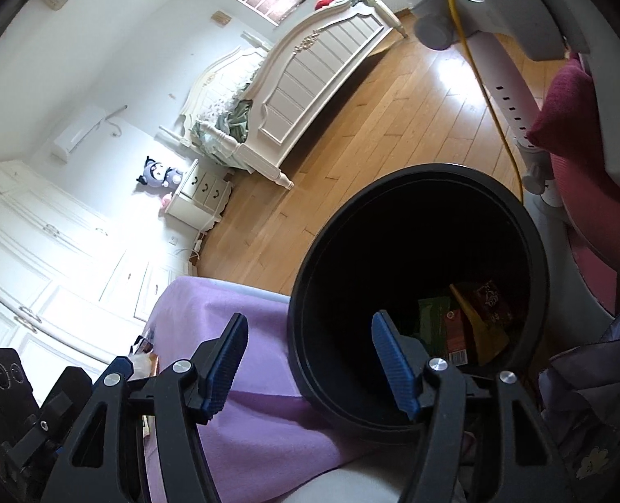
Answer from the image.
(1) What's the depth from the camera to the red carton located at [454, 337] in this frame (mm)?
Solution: Approx. 315 mm.
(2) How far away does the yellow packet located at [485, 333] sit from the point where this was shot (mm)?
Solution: Approx. 291 mm.
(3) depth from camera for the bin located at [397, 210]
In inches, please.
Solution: Approx. 11.9 in.
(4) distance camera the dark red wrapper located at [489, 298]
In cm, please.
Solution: Approx. 32.6 cm.
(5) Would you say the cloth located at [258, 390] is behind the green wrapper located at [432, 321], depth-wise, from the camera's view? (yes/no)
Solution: No.
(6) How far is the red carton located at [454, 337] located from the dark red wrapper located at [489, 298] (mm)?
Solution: Approx. 91 mm.
